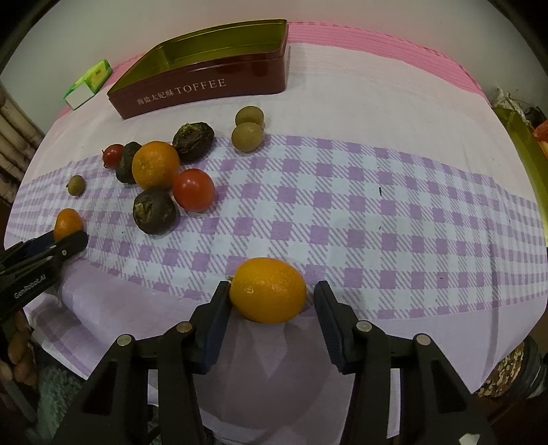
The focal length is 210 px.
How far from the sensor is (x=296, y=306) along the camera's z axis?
104 millimetres

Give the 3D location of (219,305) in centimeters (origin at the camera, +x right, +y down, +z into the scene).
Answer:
(-2.5, 3.4, 9.1)

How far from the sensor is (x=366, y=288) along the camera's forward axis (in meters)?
0.124

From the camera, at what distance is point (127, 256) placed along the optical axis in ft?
0.475

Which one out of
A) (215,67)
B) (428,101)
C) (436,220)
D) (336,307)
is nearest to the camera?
(336,307)

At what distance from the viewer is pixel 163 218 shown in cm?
13.7

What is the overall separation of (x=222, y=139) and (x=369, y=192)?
0.435 feet

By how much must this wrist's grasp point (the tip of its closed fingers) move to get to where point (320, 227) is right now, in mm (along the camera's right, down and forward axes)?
(30, -39, 11)

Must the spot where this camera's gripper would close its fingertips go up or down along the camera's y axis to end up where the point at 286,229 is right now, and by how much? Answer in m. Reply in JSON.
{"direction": "up", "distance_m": 0.039}

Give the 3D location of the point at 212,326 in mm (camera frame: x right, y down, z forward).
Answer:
(-25, 38, 78)

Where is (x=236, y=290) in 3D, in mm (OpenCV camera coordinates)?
(-19, 30, 107)

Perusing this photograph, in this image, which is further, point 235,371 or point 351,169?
point 351,169

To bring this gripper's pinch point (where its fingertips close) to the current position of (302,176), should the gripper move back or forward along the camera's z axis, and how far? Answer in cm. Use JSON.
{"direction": "forward", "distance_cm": 2.5}

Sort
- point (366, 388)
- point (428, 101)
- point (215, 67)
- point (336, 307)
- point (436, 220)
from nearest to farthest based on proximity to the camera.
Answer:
point (366, 388)
point (336, 307)
point (436, 220)
point (215, 67)
point (428, 101)

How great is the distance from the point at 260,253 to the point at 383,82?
0.266 metres

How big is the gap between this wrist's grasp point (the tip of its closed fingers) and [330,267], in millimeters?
38

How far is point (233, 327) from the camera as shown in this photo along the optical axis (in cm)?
12.2

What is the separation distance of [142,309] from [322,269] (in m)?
0.130

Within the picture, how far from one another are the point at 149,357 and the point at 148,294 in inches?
3.21

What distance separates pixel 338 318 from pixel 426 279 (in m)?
0.093

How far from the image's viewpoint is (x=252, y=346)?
118 millimetres

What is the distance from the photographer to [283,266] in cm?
11.0

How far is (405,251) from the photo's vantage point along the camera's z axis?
129 millimetres

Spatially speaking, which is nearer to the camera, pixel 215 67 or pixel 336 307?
pixel 336 307

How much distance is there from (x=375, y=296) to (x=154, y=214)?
0.526 feet

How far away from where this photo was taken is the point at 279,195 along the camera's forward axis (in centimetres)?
15.0

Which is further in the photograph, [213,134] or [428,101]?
[428,101]
